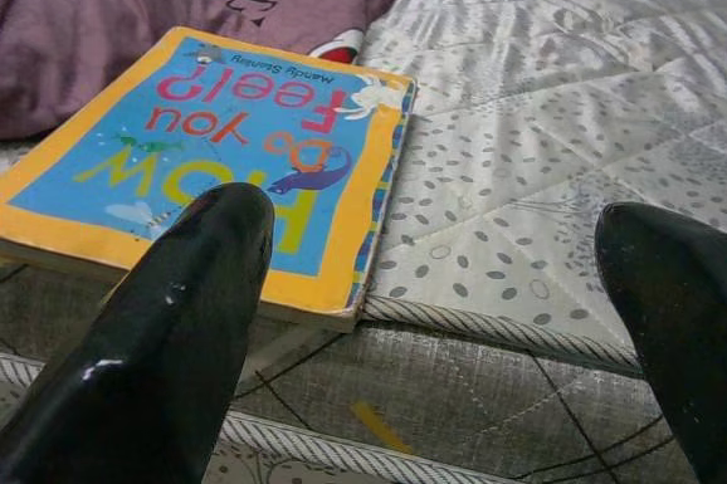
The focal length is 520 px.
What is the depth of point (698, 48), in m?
0.545
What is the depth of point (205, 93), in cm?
29.7
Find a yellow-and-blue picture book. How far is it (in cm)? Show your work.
Location: (215, 159)
Opposite edges: (61, 125), (388, 202)
Size in pixels = √((388 - 61)² + (202 - 125)²) = 336 px
Actual size ≈ 17.0 cm
Depth = focal length · actual size / size in pixels = 520 · 17.0 / 336 = 26.3 cm
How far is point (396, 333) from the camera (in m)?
0.219
